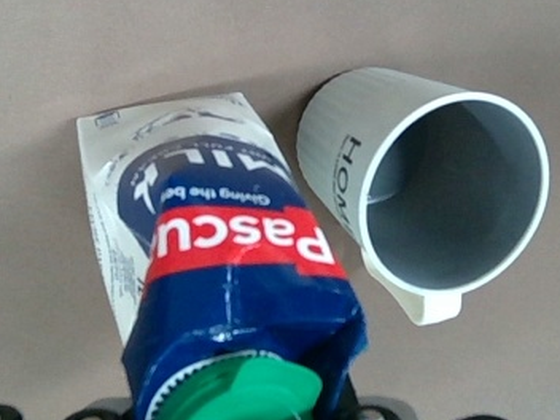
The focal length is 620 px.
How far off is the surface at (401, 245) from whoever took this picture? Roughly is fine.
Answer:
I'd say 29 centimetres.
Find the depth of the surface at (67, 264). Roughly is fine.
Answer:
About 30 centimetres from the camera.
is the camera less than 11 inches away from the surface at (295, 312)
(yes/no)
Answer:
yes
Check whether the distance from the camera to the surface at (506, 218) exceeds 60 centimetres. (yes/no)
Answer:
no
